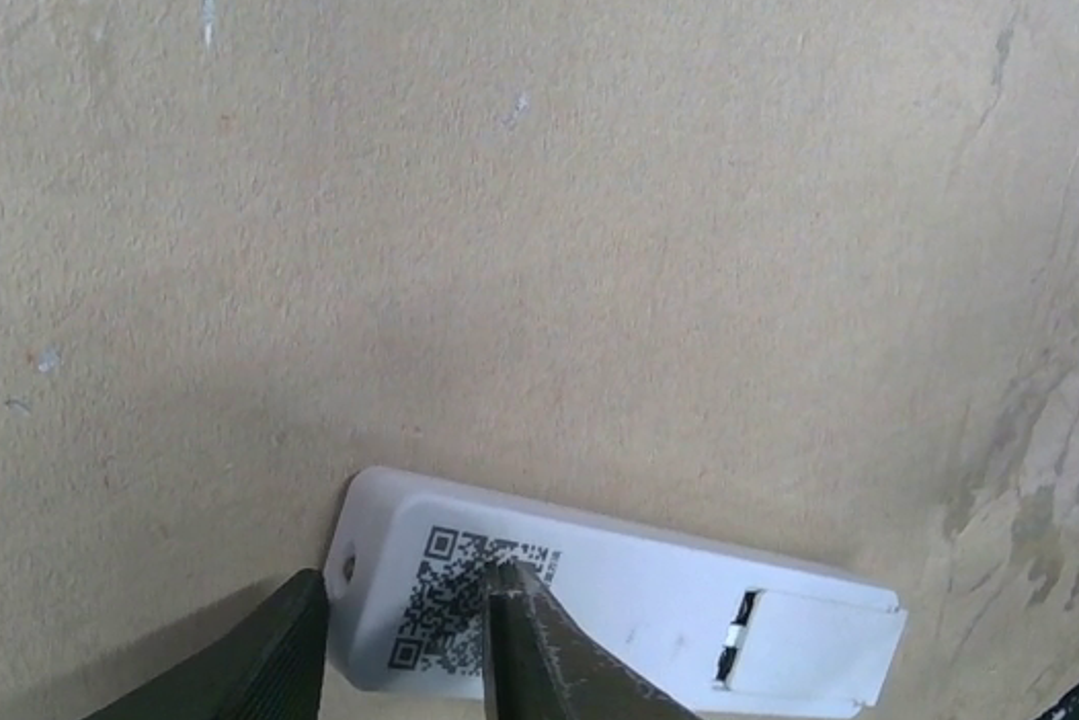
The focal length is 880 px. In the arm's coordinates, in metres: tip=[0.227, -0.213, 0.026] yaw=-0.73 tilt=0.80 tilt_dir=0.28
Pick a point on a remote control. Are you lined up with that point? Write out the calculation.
Remote control: at (647, 622)
Spot straight below the gripper: (415, 578)
Offset right in the picture ≈ 0.051 m
Offset up in the picture ≈ -0.018 m
Picture right, in the arm's axes = (cos(yaw), sin(yaw)) = (cos(-0.73), sin(-0.73)) = (0.745, -0.667)
Picture up, in the arm's axes = (-sin(yaw), cos(yaw)) = (0.667, 0.745)
Move = offset right × picture right + offset up × picture up = 0.051 × (0.745, -0.667) + (-0.018) × (0.667, 0.745) = (0.026, -0.047) m
Target = tip + move = (0.227, -0.213) + (0.026, -0.047) = (0.253, -0.260) m
Length of the move = √(0.026² + (-0.047)²) = 0.054 m
Lined up (within 0.02 m)? 0.054 ≥ 0.02, so no
